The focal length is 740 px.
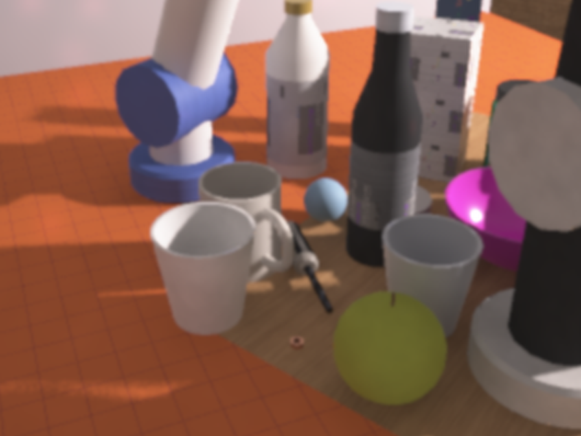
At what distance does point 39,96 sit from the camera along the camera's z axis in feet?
3.368

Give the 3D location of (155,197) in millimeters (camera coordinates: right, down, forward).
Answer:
(-142, -22, 768)

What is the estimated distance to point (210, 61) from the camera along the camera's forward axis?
710mm

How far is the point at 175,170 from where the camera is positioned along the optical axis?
2.498ft

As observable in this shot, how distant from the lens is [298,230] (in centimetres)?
68.7

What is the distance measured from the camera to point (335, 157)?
86.7 centimetres

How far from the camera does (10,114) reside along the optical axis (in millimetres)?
970

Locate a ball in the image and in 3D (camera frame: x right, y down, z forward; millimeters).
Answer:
(324, 199), at (32, -18, 715)

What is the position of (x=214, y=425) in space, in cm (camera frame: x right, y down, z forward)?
(-5.3, 14.2, 51.5)

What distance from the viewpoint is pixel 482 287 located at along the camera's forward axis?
25.67 inches

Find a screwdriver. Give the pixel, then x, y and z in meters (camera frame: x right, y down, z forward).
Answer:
(307, 263), at (0.015, 0.040, 0.653)

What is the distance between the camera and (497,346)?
535 mm

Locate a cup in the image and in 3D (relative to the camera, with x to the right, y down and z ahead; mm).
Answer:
(205,280), at (-65, 46, 557)
